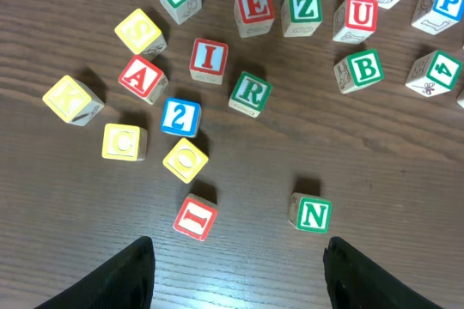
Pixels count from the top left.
(1) Could the gripper sweep through the whole right half of the photo and hit the cube at x=70, y=99?
Solution: no
(2) Pushing the yellow block at x=137, y=30 rightward: does that bring it nearer the image centre?
Solution: yes
